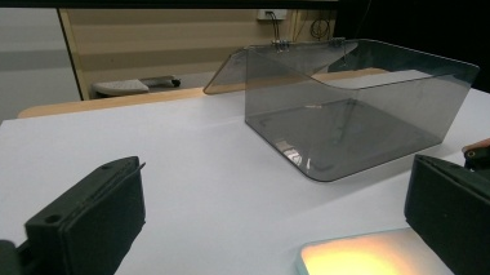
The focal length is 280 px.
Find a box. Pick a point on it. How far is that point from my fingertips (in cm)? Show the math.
Where the fingertips would meet: pixel (269, 165), depth ~ 11.2 cm
Box: pixel (357, 116), depth ~ 24.3 cm
Forward = object depth - fingertip depth = 24.3 - 11.2 = 13.1 cm
Right of the fingertips ~ 9.0 cm
Down from the fingertips ~ -3.5 cm
Straight-line distance = sqrt(forward**2 + right**2 + down**2) = sqrt(13.1**2 + 9.0**2 + (-3.5)**2) = 16.3 cm
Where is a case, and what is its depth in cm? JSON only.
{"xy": [364, 269], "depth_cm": 18.9}
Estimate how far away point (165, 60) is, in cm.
140.4
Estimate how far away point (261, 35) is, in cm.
155.2
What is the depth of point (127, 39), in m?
1.27
